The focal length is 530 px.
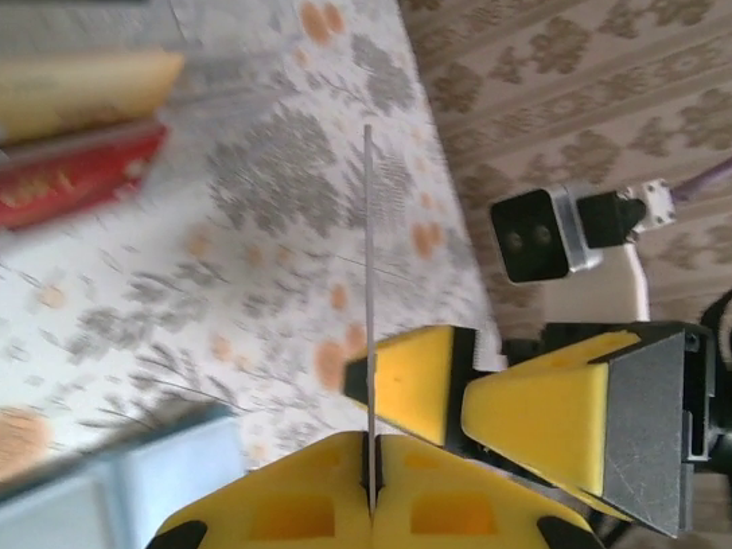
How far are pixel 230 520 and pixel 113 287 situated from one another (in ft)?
0.742

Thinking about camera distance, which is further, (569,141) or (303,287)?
(569,141)

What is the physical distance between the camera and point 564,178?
0.667 meters

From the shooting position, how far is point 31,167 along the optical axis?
188 mm

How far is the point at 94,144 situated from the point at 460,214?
528mm

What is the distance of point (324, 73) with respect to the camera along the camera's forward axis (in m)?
0.469

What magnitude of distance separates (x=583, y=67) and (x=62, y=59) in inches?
23.57

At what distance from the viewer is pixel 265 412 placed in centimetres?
33.1

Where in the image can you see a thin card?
(370,295)

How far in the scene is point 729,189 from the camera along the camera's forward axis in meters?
0.580

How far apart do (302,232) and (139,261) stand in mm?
143

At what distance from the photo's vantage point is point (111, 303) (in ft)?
0.847

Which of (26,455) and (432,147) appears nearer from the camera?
(26,455)

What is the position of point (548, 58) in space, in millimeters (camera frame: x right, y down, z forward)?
(225, -266, 641)

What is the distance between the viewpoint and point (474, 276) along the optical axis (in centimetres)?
67.3

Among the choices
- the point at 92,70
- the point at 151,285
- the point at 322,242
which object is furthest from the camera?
the point at 322,242

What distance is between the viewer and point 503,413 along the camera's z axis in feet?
0.490

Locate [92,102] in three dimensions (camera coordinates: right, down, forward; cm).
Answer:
(-10.9, -6.9, 20.6)
